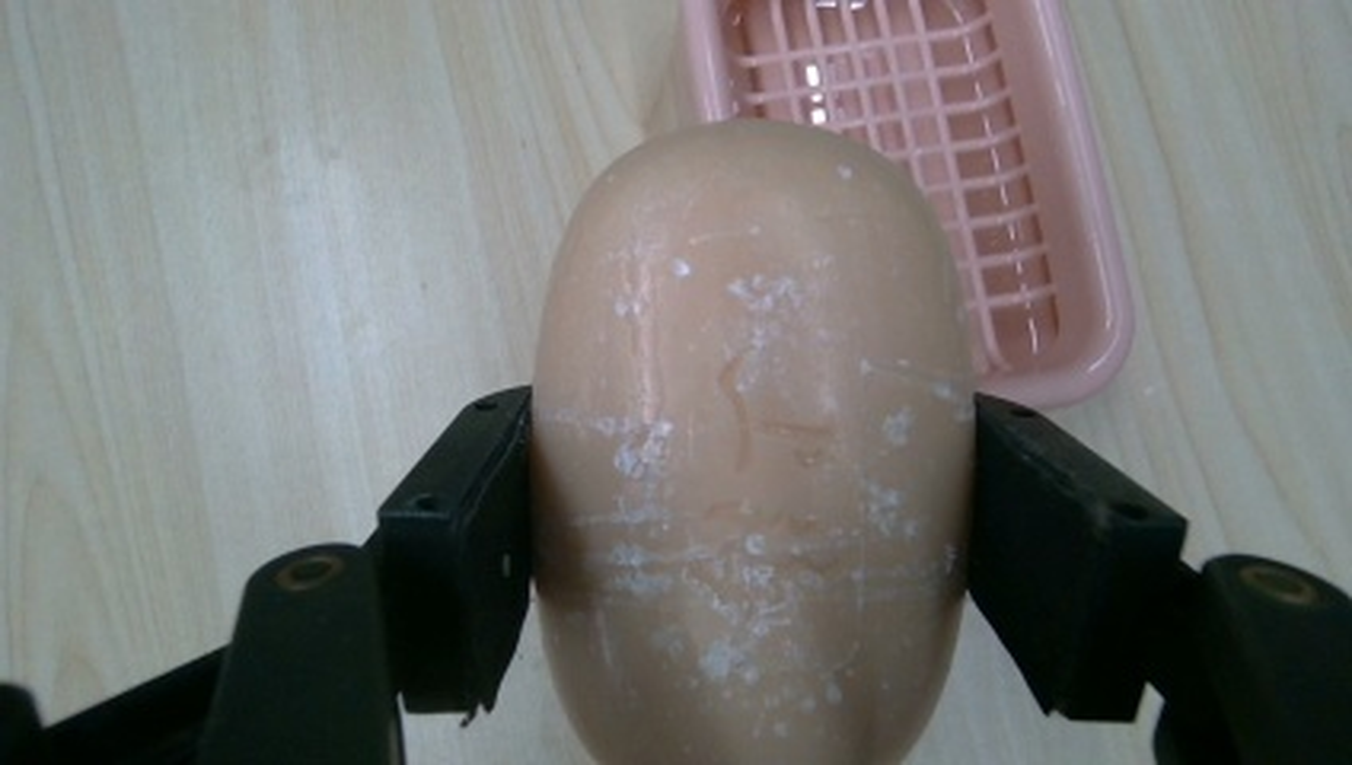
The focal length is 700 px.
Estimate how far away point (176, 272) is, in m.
0.179
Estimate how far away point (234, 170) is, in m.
0.183
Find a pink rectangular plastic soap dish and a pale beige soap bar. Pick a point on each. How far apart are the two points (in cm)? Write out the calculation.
Pink rectangular plastic soap dish: pixel (935, 78), depth ≈ 17.0 cm
Pale beige soap bar: pixel (754, 438), depth ≈ 6.9 cm
Gap in the image plane ≈ 9.8 cm
Depth gap = 17.0 - 6.9 = 10.1 cm
Straight-line distance = sqrt(gap in the image plane^2 + depth gap^2) = sqrt(9.8^2 + 10.1^2) = 14.1 cm
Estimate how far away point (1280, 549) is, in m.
0.175
